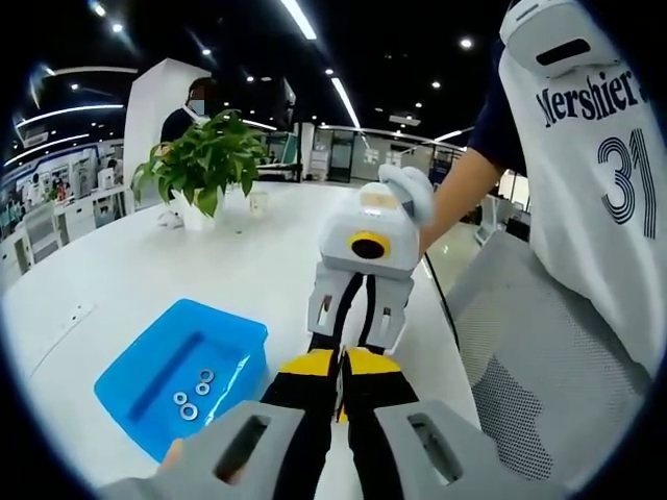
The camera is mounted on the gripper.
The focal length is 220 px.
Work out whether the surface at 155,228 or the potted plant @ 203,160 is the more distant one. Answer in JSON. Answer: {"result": "surface at 155,228"}
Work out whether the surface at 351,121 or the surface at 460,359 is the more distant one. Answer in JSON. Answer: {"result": "surface at 351,121"}
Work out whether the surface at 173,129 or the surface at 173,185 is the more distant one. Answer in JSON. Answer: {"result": "surface at 173,129"}
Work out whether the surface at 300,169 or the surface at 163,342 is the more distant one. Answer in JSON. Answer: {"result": "surface at 300,169"}
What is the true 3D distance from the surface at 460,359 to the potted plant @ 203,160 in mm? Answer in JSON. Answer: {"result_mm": 598}
